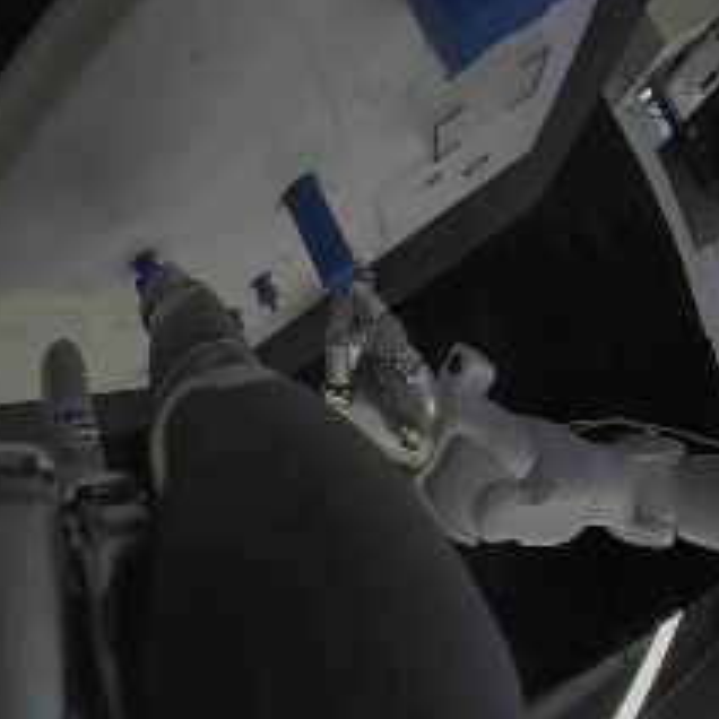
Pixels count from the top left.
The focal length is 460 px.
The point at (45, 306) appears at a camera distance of 15.9 centimetres.
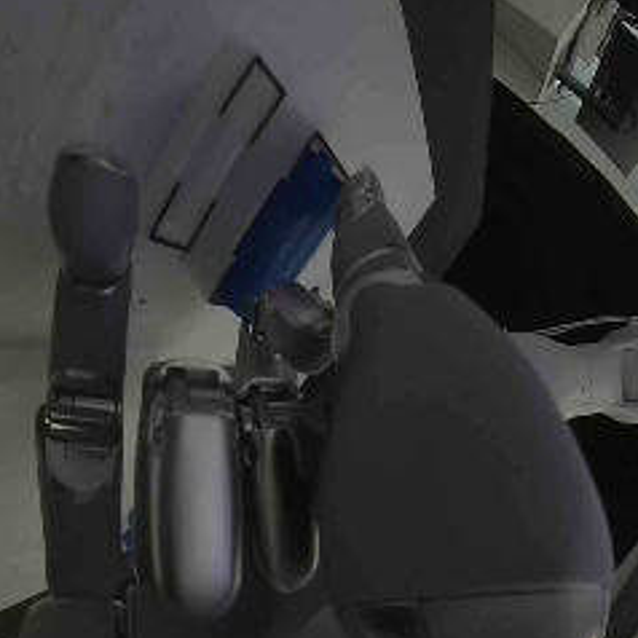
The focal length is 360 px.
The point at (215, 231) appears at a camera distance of 12.4 centimetres.
